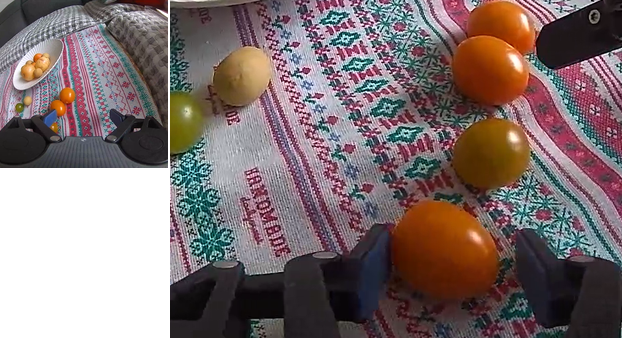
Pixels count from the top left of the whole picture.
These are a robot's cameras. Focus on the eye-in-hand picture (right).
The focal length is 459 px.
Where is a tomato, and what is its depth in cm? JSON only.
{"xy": [446, 250], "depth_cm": 13.6}
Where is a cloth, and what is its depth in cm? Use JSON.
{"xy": [621, 142], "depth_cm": 21.6}
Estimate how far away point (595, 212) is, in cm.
18.3
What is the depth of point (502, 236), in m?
0.172
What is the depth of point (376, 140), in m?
0.192
